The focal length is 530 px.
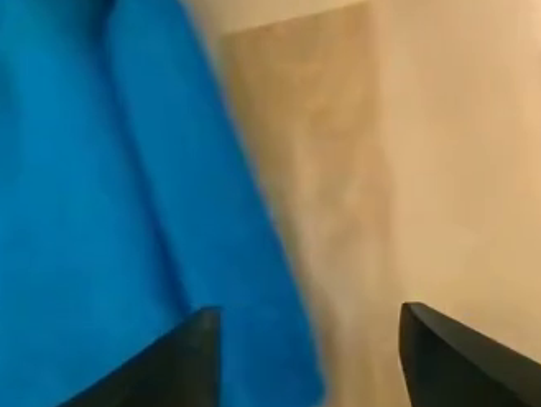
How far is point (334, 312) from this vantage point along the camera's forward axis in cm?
14.7

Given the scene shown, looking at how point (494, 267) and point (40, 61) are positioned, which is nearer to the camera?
point (494, 267)

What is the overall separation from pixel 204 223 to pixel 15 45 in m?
0.090

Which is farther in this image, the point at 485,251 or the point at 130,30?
the point at 130,30

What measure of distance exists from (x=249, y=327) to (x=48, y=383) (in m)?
0.065

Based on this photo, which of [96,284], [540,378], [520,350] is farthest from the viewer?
[96,284]

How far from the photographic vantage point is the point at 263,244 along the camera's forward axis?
0.486 feet

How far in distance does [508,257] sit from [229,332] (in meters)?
0.076

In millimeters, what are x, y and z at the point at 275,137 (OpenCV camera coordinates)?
(1, -20, 164)

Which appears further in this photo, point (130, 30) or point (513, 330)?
point (130, 30)

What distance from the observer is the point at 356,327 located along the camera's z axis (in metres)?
0.144

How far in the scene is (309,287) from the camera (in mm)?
150

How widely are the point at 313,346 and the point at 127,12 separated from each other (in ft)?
0.378

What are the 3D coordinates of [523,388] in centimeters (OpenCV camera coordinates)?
(3.3, 2.4, 6.8)

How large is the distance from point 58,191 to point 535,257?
0.138 m

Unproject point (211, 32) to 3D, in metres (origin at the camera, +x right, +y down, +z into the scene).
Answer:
(-0.020, -0.057, 0.180)

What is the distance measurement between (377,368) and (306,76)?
8.9 centimetres

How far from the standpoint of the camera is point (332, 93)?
16.3 cm

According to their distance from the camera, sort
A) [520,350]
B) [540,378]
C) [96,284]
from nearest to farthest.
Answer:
[540,378] < [520,350] < [96,284]

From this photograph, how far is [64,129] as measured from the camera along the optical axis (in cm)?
16.5

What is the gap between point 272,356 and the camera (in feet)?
0.456

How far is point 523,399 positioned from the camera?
0.064 meters

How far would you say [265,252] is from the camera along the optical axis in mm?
147
